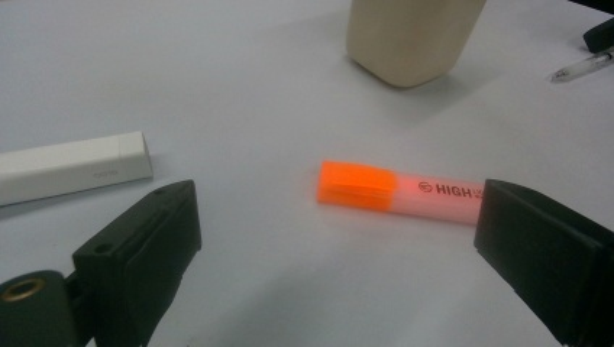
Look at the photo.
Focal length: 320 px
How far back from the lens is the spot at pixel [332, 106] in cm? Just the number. 23.6
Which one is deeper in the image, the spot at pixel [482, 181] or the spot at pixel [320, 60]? spot at pixel [320, 60]
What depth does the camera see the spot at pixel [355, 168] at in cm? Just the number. 17.4
